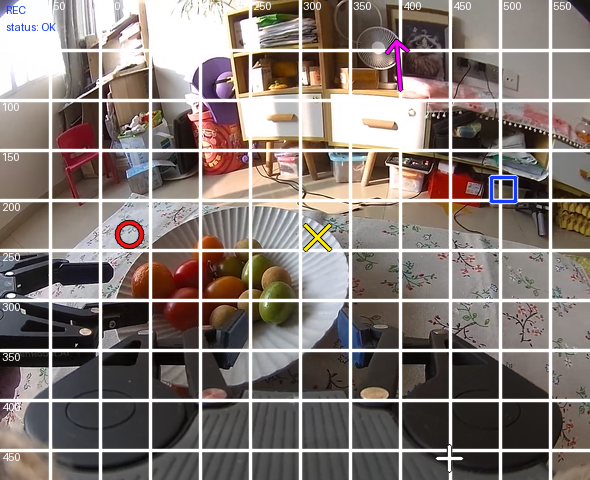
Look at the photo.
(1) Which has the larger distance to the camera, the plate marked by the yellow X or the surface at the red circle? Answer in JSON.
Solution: {"result": "surface at the red circle"}
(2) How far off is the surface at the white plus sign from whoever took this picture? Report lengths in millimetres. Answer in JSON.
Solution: {"result_mm": 32}
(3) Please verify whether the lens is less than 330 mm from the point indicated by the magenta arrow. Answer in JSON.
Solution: {"result": false}
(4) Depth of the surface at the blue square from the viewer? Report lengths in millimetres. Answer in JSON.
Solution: {"result_mm": 835}
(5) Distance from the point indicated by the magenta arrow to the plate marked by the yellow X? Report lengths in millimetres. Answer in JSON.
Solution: {"result_mm": 968}
